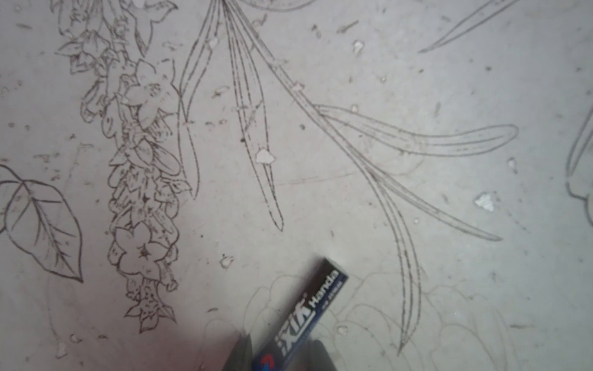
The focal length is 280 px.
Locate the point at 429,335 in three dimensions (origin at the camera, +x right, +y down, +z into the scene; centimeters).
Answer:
(4.4, 4.7, 9.5)

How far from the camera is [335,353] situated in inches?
3.72

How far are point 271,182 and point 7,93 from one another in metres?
0.104

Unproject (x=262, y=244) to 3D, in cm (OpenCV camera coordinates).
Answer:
(-1.2, 1.9, 9.5)

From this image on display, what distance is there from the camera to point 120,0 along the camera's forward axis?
98 mm

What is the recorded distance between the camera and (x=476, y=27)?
9.8cm

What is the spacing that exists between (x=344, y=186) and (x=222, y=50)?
0.061 metres

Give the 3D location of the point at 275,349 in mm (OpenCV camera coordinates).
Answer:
(-8, 53, 92)

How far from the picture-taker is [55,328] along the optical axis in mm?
94

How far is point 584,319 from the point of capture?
95mm

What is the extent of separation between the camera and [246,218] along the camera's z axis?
0.096 m

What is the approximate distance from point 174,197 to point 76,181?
0.038 metres

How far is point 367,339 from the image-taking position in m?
0.095

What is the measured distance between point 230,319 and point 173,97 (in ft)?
0.250

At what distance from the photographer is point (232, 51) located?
3.84 inches

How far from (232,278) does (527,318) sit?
3.92 inches

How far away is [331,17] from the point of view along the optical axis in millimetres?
98

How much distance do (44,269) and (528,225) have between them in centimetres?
17.0
